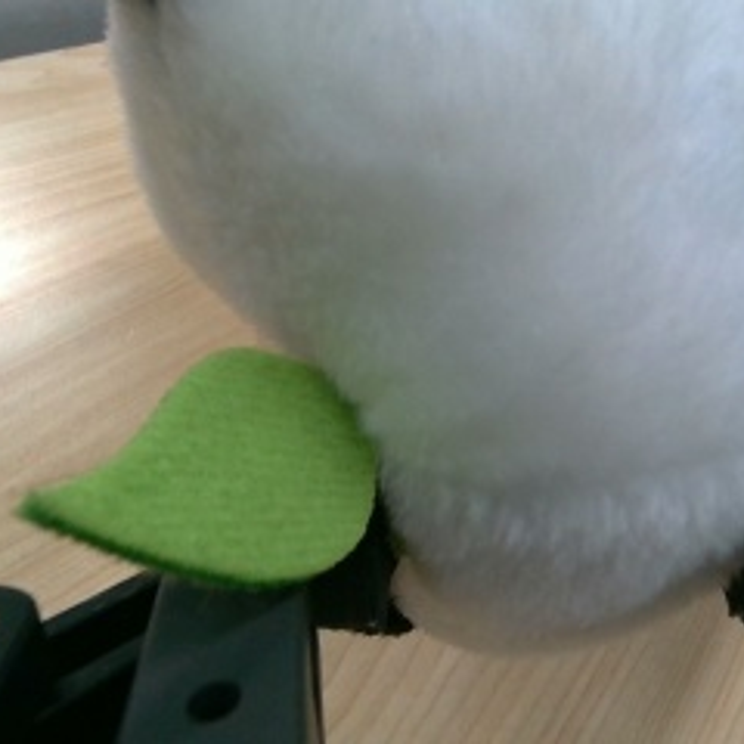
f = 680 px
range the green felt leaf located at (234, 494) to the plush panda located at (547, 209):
36 mm
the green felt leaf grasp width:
24 mm
